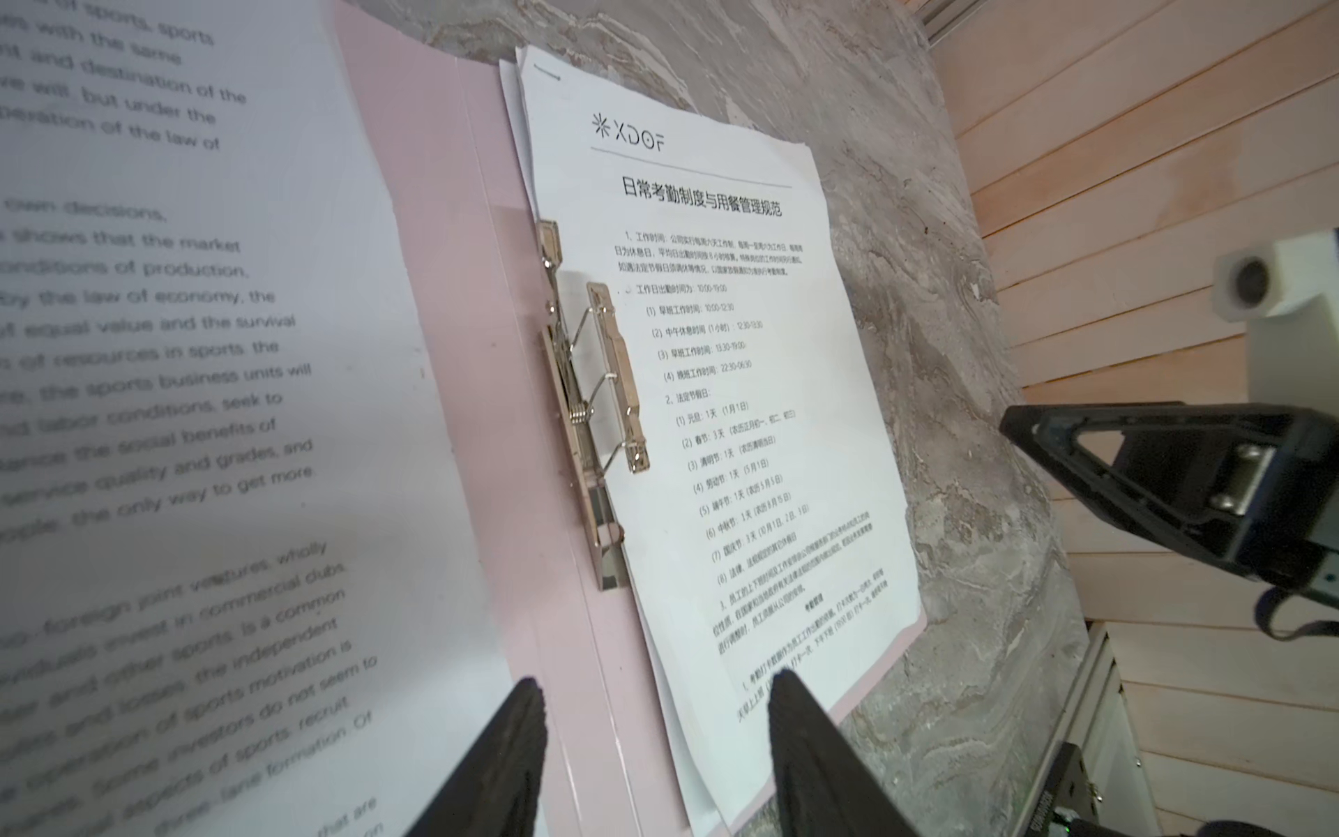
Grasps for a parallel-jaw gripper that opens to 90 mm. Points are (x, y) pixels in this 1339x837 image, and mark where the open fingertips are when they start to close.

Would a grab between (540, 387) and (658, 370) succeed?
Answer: Yes

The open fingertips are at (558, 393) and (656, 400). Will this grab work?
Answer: Yes

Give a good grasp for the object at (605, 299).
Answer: [[567, 379], [640, 379]]

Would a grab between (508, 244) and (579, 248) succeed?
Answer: Yes

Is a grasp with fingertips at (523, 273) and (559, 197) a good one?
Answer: No

